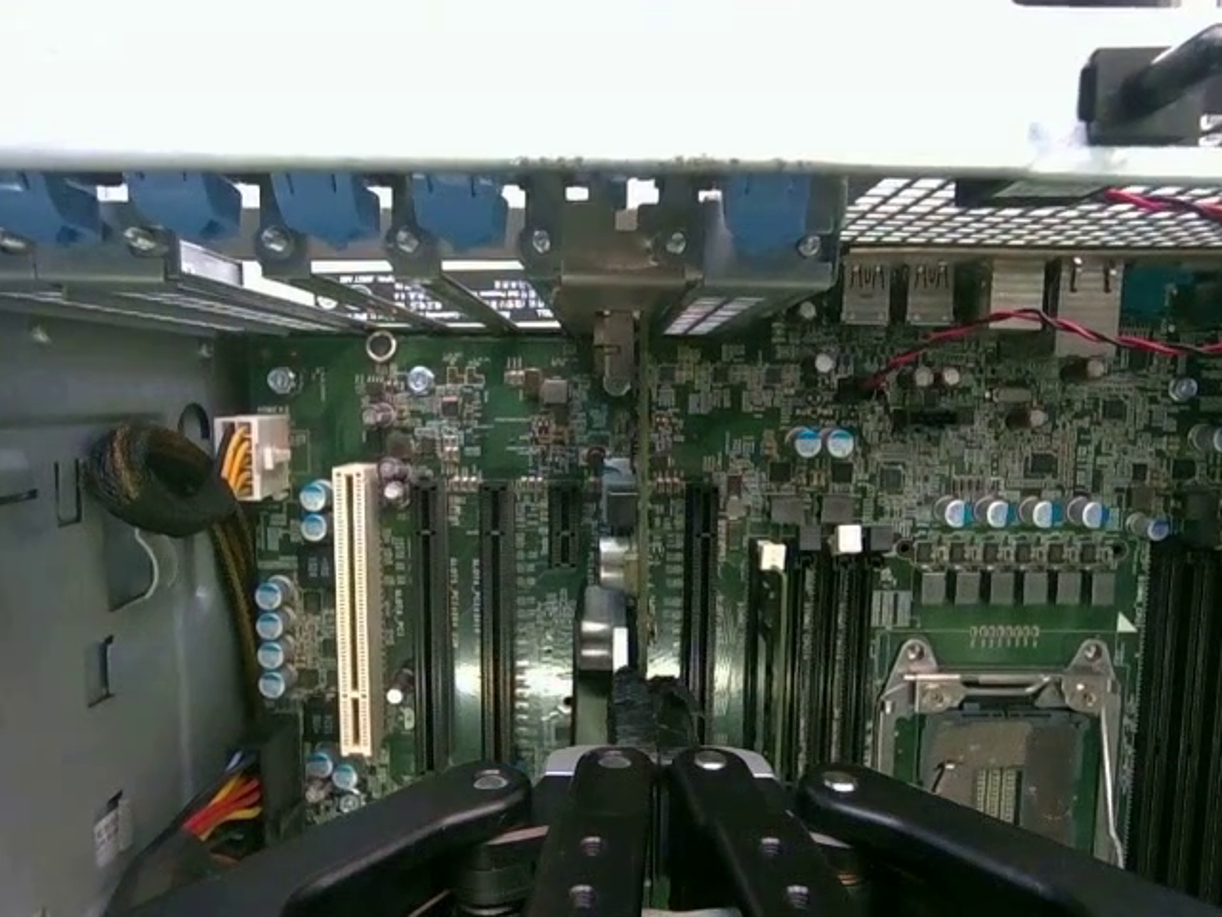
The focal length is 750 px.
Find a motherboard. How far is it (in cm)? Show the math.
Position in the image: (892, 572)
Opposite edges: (258, 545), (1164, 592)
Size in pixels = √((1164 - 258)² + (592 - 545)²) = 907 px
Actual size ≈ 27.7 cm
Distance from the camera = focal length · actual size / size in pixels = 750 · 27.7 / 907 = 22.9 cm
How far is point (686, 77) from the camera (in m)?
0.072
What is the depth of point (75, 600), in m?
0.163
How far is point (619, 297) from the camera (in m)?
0.131
